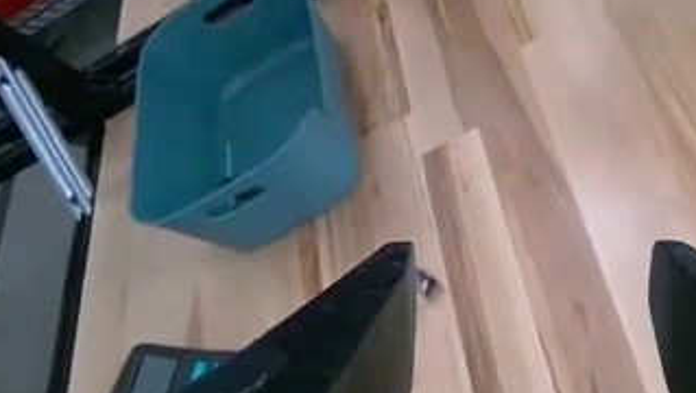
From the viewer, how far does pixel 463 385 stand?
0.39 meters

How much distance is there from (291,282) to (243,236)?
46mm

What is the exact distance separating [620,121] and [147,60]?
14.41 inches

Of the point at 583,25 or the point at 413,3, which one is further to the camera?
the point at 413,3

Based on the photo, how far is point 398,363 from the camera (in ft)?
0.30

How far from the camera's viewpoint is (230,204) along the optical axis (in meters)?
0.47

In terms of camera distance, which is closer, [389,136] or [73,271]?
[389,136]

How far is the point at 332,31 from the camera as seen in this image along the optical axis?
0.61 m

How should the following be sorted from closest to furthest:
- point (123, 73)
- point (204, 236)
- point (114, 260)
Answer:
point (204, 236), point (114, 260), point (123, 73)

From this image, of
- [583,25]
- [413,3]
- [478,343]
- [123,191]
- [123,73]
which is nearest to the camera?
[478,343]

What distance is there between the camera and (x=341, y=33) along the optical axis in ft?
1.96

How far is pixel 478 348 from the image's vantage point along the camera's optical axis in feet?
1.29

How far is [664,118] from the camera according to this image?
386 mm

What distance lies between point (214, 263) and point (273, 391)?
496 mm

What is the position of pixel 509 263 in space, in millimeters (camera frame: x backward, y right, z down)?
(-406, 94, 39)

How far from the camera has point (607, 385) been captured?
1.120 feet

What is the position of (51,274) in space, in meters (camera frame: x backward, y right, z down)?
(-0.673, -0.252, 0.065)

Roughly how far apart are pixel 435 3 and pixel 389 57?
0.06m

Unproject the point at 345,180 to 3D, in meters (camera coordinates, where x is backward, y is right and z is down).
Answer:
(-0.492, 0.000, -0.012)

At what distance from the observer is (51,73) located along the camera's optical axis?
27.49 inches

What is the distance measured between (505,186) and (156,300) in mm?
286

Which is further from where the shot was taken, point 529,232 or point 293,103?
point 293,103
